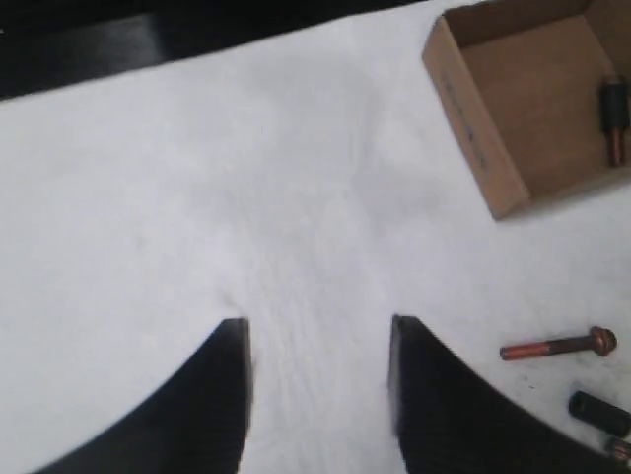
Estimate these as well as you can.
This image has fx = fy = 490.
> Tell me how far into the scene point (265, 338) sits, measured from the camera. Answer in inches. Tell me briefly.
The distance from the camera to point (265, 338) is 12.9 in.
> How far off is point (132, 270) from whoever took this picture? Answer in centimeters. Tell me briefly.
Point (132, 270) appears at a camera distance of 33.8 cm.
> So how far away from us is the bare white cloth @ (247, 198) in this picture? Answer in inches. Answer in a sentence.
The bare white cloth @ (247, 198) has a depth from the camera of 13.9 in.
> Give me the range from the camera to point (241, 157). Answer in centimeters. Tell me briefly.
Point (241, 157) lies at roughly 36.3 cm from the camera.
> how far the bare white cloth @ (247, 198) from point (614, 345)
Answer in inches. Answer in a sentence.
In the real scene, the bare white cloth @ (247, 198) and point (614, 345) are separated by 10.5 in, point to point.
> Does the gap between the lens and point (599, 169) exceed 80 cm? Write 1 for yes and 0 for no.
0
